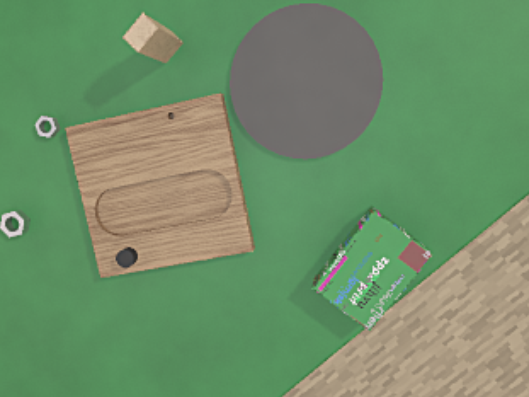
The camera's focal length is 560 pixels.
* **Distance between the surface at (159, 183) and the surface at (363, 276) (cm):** 14.2
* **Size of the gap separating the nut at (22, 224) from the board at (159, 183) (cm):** 4.4
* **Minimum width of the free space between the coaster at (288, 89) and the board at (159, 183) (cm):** 0.5
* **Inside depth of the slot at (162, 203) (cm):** 0.5
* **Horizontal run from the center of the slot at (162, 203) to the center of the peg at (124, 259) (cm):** 4.2
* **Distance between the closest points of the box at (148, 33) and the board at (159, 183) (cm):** 2.7
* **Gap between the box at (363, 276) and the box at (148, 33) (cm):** 15.7
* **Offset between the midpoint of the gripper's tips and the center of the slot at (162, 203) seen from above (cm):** 7.9
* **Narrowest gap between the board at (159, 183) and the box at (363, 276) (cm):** 4.3
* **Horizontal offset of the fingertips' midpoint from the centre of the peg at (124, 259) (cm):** 9.1
